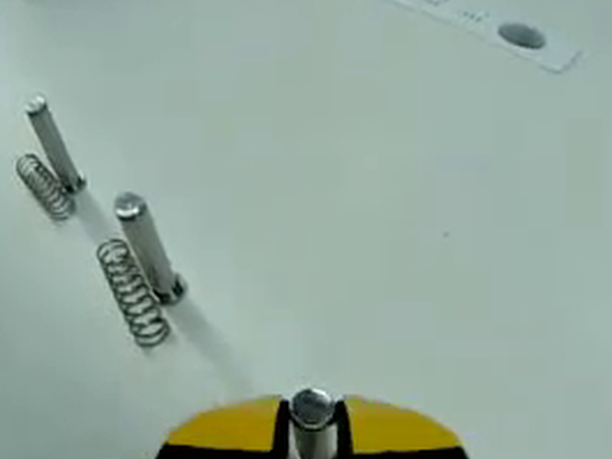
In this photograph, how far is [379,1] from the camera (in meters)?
0.38

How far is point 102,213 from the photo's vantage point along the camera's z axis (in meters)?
0.23

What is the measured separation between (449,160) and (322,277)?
0.10 meters

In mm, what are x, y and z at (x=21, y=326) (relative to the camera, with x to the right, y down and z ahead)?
(-129, 48, 193)

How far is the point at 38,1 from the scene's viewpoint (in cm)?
42.9

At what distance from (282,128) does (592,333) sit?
194 millimetres

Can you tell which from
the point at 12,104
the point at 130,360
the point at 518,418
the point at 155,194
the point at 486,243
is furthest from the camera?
the point at 12,104

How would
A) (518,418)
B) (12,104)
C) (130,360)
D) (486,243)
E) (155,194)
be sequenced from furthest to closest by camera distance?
(12,104) → (155,194) → (486,243) → (130,360) → (518,418)

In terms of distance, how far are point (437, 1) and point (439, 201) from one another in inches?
9.33

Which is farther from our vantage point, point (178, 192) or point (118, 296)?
point (178, 192)

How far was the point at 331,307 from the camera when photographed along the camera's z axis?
0.654ft

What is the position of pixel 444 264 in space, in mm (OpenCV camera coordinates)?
(61, 16, 210)

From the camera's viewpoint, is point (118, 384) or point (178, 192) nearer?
point (118, 384)

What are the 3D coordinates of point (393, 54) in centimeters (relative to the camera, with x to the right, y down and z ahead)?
(6.1, -12.1, 32.0)

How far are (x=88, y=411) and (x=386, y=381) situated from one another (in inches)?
4.58

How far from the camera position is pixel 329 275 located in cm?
21.0

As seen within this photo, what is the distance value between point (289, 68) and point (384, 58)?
0.07m

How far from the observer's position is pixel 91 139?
0.27 m

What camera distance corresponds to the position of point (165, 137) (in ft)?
0.89

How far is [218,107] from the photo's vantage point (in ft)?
0.94

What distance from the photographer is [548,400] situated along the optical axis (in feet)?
0.55

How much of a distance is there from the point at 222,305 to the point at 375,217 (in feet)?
0.27

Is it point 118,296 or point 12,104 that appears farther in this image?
point 12,104
